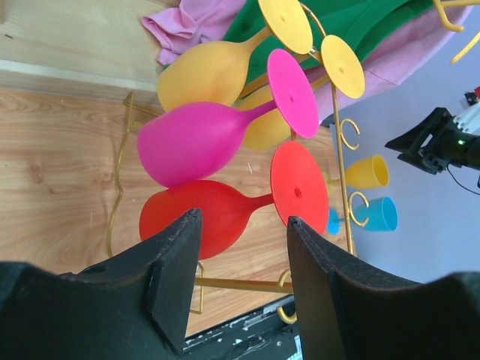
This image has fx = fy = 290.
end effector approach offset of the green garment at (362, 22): 33.3 cm
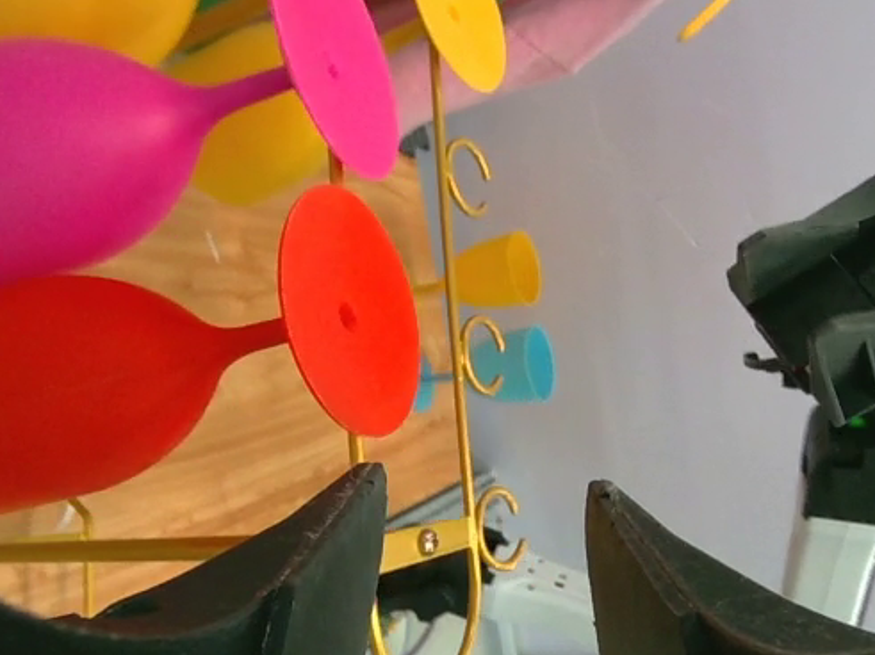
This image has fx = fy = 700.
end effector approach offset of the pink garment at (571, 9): 37.6 cm
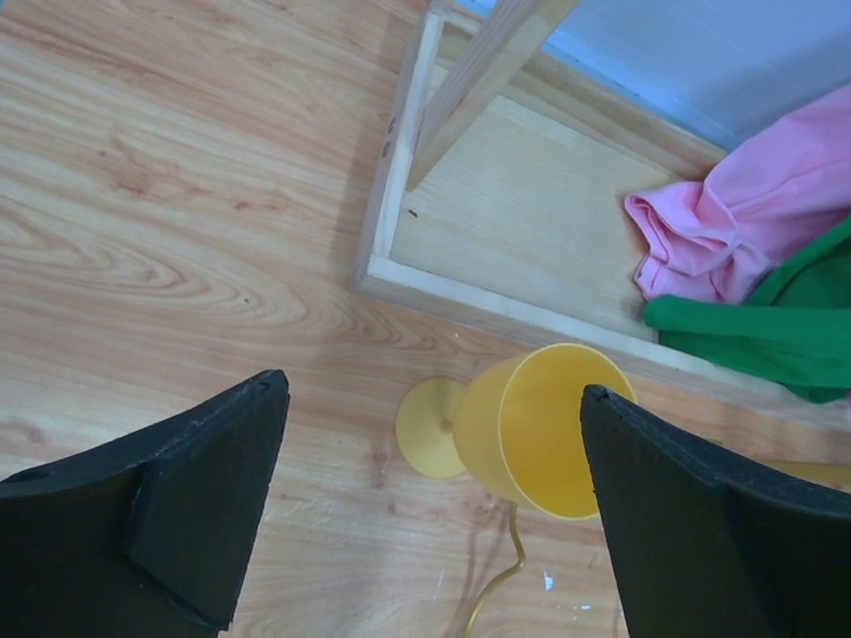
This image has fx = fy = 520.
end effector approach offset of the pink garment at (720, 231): 29.4 cm
